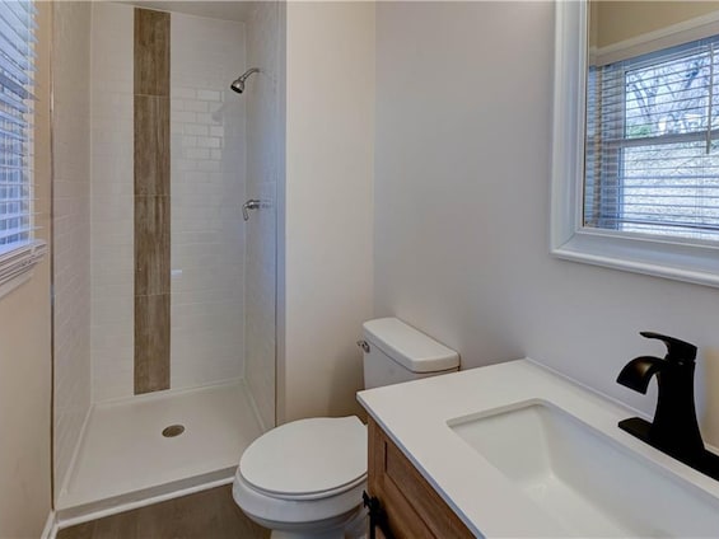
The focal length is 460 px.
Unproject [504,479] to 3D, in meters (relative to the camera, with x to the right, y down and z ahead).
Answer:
(0.23, 0.33, 0.71)

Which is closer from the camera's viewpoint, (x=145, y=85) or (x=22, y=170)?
(x=22, y=170)

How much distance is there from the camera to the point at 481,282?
1348mm

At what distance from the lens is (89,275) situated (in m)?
2.60

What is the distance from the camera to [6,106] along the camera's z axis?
4.00 feet

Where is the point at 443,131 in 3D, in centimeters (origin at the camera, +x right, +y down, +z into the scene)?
(28, -46, 150)

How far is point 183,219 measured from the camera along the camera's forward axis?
110 inches

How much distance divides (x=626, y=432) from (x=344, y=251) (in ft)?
4.27

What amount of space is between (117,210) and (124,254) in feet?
0.86

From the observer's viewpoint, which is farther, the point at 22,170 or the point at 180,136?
the point at 180,136

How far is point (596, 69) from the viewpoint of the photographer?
0.99 m

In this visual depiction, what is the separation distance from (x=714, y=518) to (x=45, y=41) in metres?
2.21

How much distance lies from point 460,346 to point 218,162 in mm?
2062

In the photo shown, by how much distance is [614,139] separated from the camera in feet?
3.20

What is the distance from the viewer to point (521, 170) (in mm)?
1191

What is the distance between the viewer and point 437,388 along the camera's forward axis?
1.03 m

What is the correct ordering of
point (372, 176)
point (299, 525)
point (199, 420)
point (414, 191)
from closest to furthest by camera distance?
1. point (299, 525)
2. point (414, 191)
3. point (372, 176)
4. point (199, 420)

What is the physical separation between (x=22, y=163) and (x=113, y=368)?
1727 millimetres

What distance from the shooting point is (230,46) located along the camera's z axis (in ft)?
9.22

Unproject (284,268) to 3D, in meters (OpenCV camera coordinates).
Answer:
(-0.31, 0.00, 1.87)

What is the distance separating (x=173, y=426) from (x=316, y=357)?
3.61 feet

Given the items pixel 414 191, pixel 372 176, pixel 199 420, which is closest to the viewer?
pixel 414 191

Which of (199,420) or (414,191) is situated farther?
(199,420)
